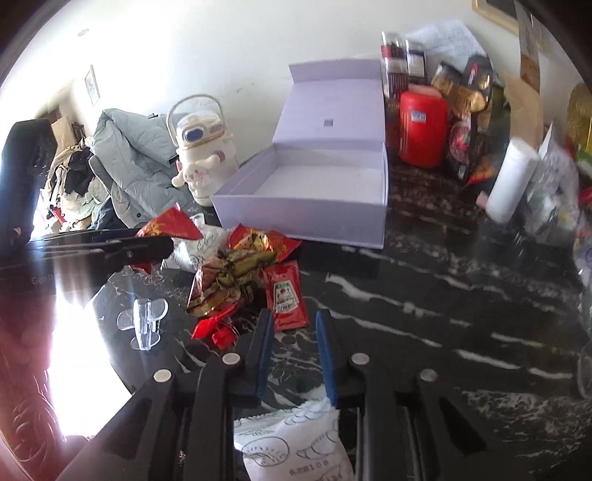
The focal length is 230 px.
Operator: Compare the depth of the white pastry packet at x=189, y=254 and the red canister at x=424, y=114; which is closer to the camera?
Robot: the white pastry packet
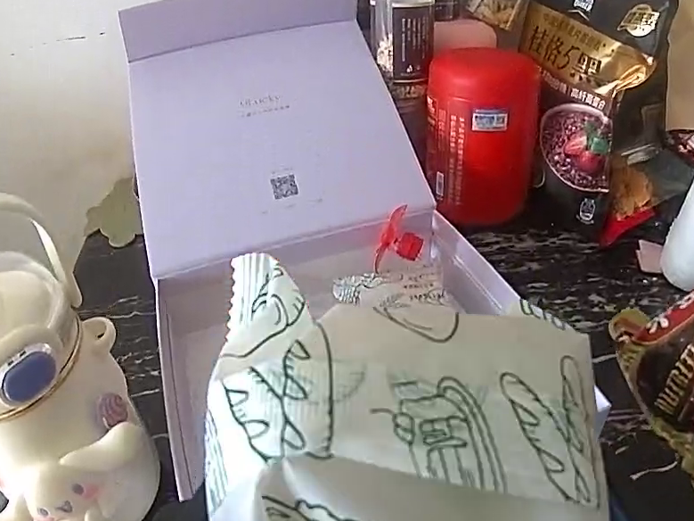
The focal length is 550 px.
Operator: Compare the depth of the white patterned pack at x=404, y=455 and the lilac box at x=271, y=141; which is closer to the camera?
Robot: the white patterned pack
